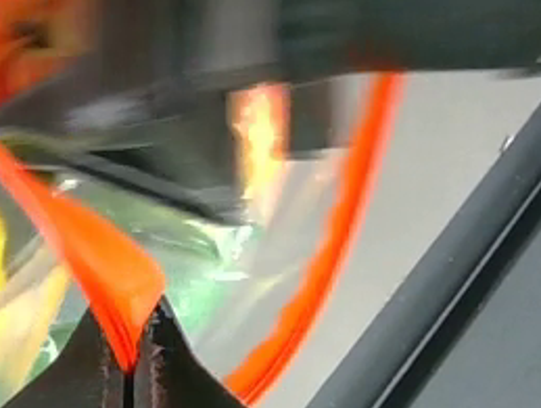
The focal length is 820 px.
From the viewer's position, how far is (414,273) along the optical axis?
0.394 metres

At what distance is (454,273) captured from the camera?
1.336 ft

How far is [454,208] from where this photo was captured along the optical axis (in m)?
0.402

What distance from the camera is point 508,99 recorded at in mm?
421

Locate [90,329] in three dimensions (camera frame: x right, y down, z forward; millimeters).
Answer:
(-27, 19, 122)

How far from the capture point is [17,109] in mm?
174

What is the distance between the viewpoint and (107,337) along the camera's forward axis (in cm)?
11.9

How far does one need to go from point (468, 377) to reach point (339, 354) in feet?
0.233

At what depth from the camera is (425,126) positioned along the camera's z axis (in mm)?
394

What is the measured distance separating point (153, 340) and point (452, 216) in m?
0.300

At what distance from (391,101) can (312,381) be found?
0.131 meters

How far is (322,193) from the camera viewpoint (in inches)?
14.12

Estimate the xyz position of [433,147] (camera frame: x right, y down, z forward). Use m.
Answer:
(0.073, -0.026, 0.396)

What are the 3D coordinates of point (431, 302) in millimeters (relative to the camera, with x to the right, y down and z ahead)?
(73, 46, 400)

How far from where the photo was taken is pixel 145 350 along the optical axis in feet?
0.379

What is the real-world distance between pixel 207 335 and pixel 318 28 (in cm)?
21.4

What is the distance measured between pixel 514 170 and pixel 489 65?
11.24 inches
